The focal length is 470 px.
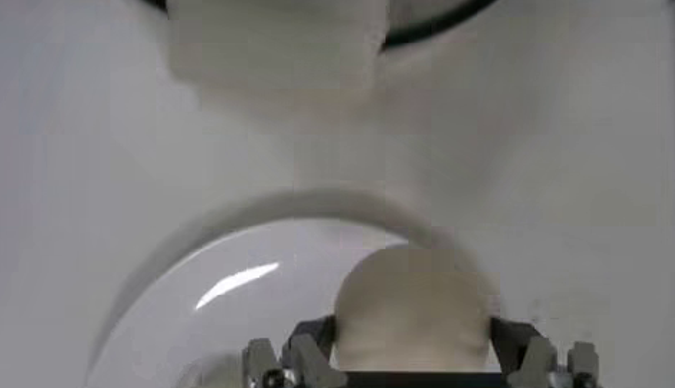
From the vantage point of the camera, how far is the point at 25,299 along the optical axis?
37.2cm

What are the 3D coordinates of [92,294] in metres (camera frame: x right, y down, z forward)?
(-0.185, 0.077, 0.375)

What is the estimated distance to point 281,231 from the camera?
14.65 inches

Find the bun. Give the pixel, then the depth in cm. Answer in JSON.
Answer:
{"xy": [410, 308], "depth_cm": 21.4}

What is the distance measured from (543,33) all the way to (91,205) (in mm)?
419

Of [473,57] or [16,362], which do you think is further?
[473,57]

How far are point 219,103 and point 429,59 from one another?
7.26 inches

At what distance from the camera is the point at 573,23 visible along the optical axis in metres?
0.43

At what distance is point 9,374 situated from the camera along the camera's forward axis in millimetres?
365

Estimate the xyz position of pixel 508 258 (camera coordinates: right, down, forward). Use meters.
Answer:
(0.151, 0.057, 0.399)

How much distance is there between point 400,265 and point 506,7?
323 millimetres

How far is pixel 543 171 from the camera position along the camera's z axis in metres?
0.41

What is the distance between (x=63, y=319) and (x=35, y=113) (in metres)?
0.16

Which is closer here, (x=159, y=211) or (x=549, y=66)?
(x=159, y=211)

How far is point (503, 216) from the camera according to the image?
40.4 cm

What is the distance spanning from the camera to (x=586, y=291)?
0.40m

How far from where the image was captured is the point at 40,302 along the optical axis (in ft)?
1.22

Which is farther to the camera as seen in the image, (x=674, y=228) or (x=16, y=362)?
(x=674, y=228)
